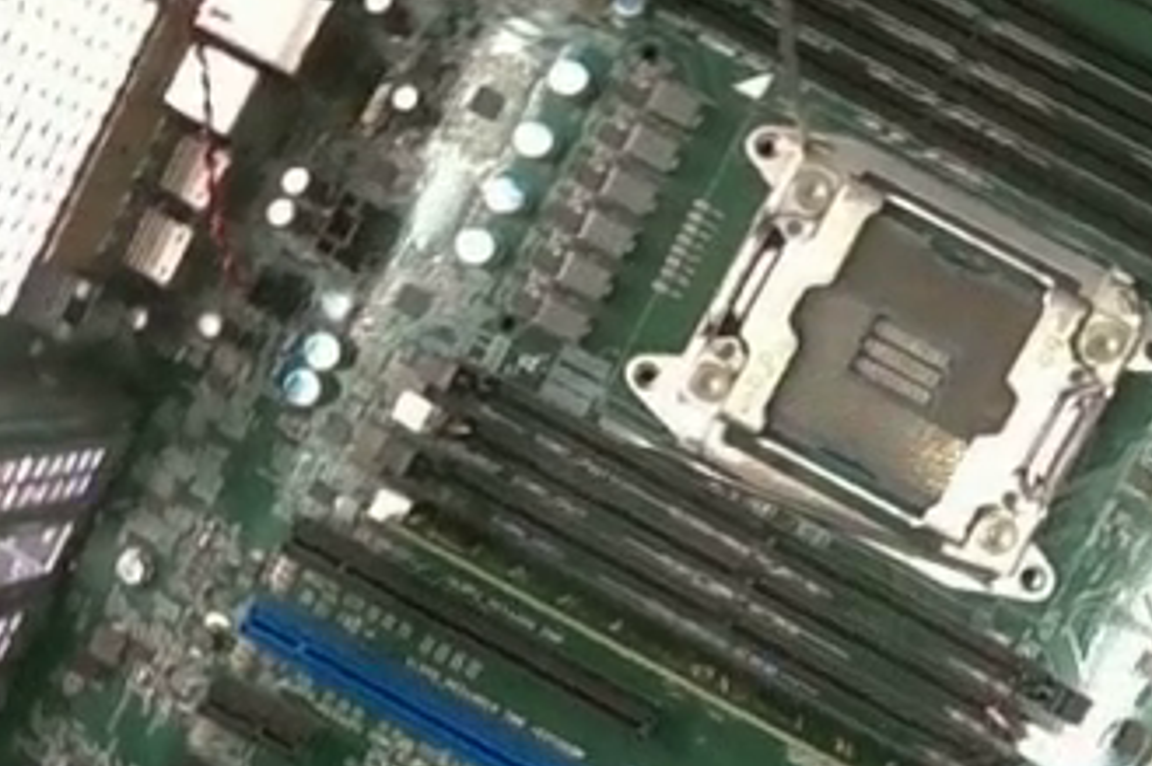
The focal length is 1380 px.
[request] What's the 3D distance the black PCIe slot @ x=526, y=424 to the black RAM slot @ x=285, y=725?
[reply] Roughly 8.4 cm
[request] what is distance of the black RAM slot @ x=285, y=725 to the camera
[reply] Roughly 30.0 cm
